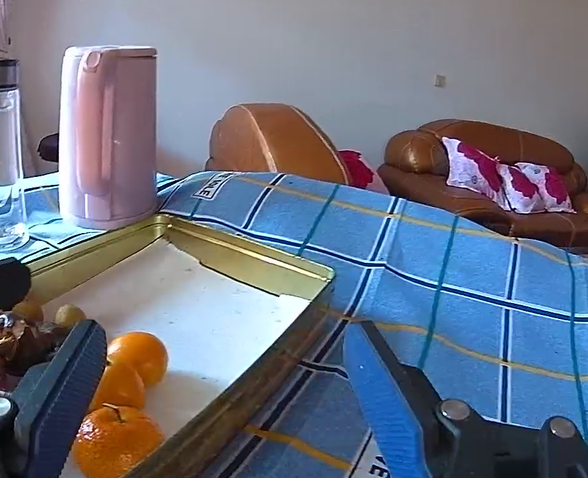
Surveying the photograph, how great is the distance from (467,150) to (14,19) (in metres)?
3.02

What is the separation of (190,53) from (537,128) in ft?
9.60

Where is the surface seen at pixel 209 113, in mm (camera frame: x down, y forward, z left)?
(-794, 2431, 519)

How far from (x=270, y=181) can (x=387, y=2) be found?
252.0 cm

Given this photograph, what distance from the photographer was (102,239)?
333mm

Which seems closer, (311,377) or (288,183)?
(311,377)

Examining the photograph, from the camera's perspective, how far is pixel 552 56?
2839 millimetres

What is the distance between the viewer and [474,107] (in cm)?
283.8

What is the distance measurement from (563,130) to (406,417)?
407.8 cm

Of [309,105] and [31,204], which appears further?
[309,105]

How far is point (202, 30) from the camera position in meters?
2.21

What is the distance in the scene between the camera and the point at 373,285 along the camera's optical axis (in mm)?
395

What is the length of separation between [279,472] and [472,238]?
1.079ft

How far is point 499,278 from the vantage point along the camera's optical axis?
38.6 centimetres

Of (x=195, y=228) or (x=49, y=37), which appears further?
(x=49, y=37)

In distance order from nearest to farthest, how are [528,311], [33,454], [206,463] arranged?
[33,454]
[206,463]
[528,311]

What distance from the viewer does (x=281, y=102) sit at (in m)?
2.51

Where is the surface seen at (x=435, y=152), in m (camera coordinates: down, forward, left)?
(-0.535, 2.467, -0.929)

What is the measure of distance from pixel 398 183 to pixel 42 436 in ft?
8.28

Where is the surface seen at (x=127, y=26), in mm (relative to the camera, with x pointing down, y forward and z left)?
(-1306, 2080, 976)

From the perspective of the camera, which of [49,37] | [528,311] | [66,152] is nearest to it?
[528,311]

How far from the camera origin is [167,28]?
2153mm

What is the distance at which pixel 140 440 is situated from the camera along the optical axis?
0.16 metres
